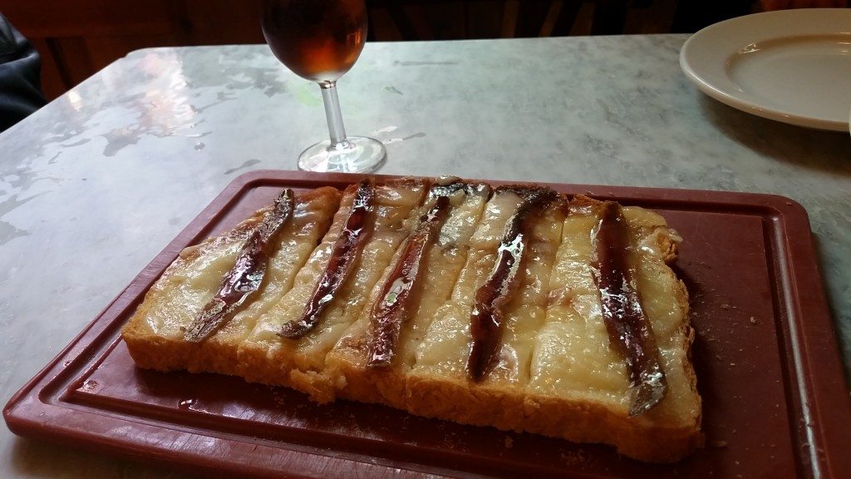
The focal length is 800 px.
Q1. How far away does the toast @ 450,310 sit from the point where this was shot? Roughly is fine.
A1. 37 centimeters

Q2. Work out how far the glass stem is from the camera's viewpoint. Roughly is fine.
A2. 53 centimeters

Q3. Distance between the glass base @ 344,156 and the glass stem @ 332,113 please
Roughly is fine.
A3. 3 centimeters

